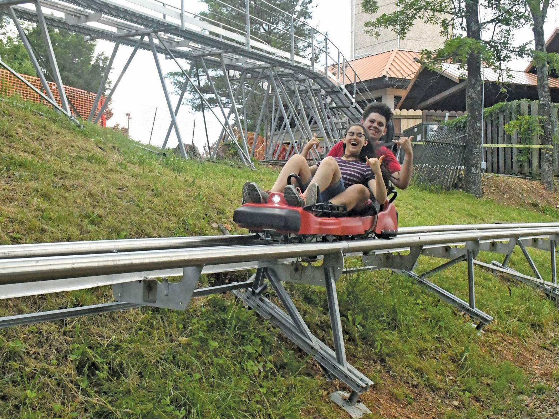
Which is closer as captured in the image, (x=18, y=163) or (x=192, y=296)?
(x=192, y=296)

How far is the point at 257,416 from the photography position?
10.3 feet

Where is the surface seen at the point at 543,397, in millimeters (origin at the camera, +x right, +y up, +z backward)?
(1975, -1411, -4156)

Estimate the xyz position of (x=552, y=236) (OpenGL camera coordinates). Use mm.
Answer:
(3243, -318, -6582)

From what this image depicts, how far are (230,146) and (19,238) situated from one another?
1110cm

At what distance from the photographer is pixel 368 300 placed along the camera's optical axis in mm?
5011

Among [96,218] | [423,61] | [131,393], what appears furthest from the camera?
[423,61]

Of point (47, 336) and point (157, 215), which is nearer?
point (47, 336)

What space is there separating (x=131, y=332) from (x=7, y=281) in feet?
5.06

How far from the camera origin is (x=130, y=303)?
328cm

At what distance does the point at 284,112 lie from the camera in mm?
15806

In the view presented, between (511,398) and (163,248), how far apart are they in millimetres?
2781

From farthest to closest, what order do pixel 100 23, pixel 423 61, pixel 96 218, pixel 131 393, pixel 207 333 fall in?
pixel 423 61 → pixel 100 23 → pixel 96 218 → pixel 207 333 → pixel 131 393

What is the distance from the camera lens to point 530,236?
5999mm

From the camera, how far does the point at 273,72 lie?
1539 cm

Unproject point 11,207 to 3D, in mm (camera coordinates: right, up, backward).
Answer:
(-1997, 19, -4229)

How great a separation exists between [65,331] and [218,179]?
4.59 metres

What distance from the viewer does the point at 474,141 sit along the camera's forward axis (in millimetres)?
14120

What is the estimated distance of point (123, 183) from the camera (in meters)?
5.54

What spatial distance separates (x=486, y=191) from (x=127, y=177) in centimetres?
1050

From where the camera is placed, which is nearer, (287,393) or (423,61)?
(287,393)

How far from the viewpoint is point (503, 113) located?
15.9 metres

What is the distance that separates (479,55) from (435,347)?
1034cm
